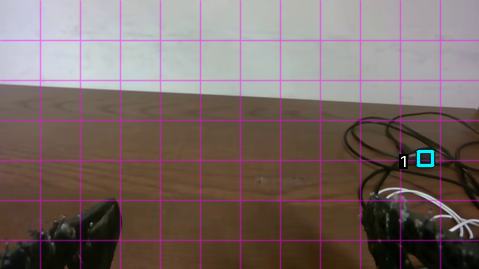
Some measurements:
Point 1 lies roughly 17.7 inches from the fingertips.
